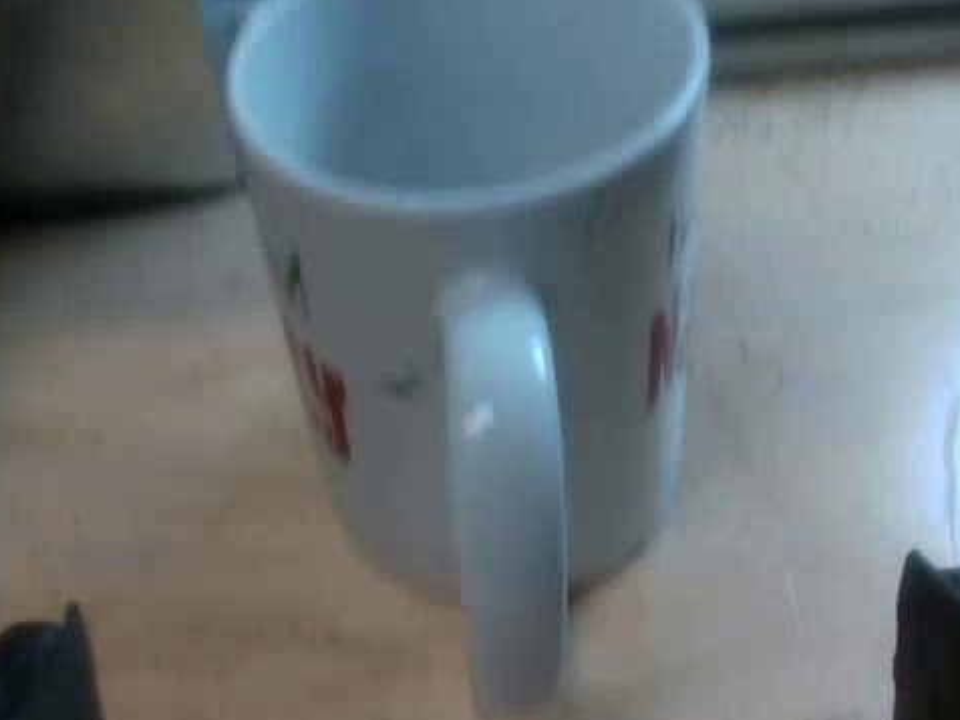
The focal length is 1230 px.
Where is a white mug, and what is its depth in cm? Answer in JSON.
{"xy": [467, 119], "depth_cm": 25.7}
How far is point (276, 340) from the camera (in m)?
0.313
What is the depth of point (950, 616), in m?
0.098
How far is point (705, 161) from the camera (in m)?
0.351
